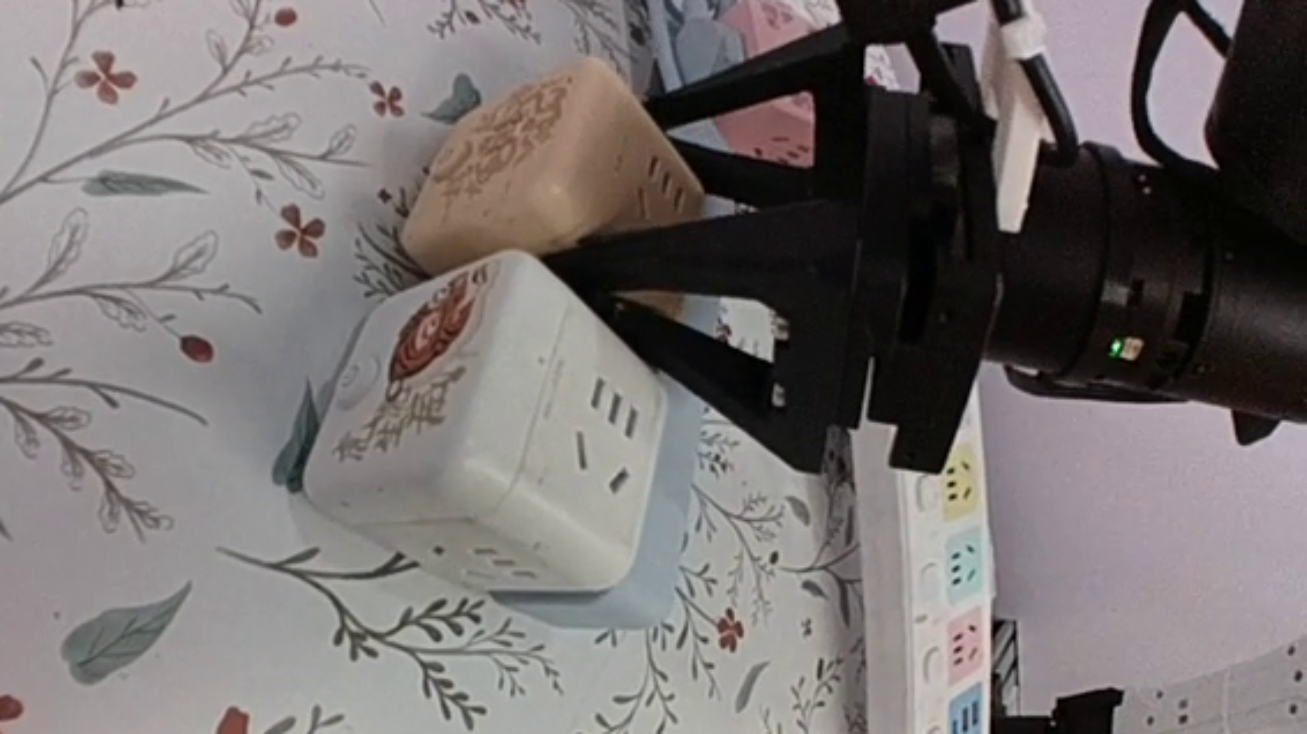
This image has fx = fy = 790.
If this picture were rotated 180 degrees, would the pink plug seen at (777, 130) end up to the right or left of the beige cube seen at (559, 165)?
(A) left (B) right
Answer: (A) left
In a left-right flipped copy of this picture, which side would the beige cube seen at (559, 165) be on relative to the pink plug seen at (777, 130), right or left?
(A) left (B) right
Answer: (B) right
